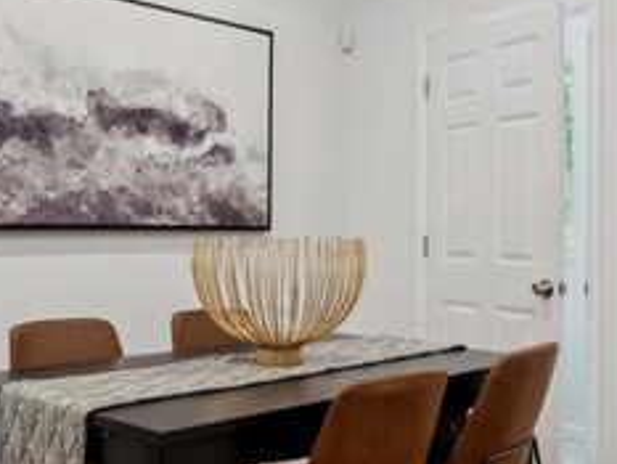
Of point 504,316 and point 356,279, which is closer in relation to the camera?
point 356,279

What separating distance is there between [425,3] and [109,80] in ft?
5.41

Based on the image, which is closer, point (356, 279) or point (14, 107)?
point (356, 279)

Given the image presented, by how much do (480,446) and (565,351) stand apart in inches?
87.4

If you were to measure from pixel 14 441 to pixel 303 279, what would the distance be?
84cm

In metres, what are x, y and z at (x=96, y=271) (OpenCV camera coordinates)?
(-0.85, 0.16, 3.40)

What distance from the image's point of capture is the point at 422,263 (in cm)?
415

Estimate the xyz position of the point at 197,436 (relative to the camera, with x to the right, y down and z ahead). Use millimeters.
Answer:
(-225, 410, 1718)

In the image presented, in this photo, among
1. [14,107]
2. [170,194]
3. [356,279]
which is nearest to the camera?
[356,279]

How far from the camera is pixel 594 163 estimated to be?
356 centimetres

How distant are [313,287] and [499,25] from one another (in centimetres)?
195

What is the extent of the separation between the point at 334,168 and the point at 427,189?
1.90 feet

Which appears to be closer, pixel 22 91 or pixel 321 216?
pixel 22 91

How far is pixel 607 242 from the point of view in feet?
11.5

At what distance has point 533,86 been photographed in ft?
11.9

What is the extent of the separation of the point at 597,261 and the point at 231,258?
6.07 ft

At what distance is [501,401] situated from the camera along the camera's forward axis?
2.19 metres

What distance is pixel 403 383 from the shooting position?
71.7 inches

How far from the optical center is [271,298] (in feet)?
7.64

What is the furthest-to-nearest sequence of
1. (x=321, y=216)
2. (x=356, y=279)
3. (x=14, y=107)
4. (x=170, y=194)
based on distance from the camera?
(x=321, y=216) > (x=170, y=194) > (x=14, y=107) > (x=356, y=279)

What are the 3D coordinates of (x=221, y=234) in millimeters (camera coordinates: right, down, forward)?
(-396, 12, 3848)

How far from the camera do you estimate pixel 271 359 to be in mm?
2419

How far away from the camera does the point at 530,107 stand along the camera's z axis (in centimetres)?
362
